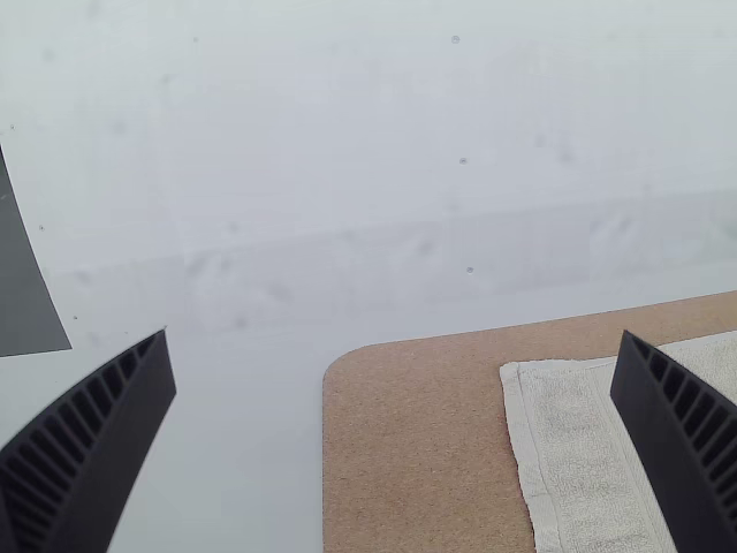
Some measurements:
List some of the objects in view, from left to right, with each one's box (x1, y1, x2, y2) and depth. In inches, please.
1. dark gray sheet: [0, 150, 70, 357]; 34.1 in
2. brown cork board: [324, 293, 737, 553]; 14.5 in
3. white cloth towel: [501, 332, 737, 553]; 13.1 in

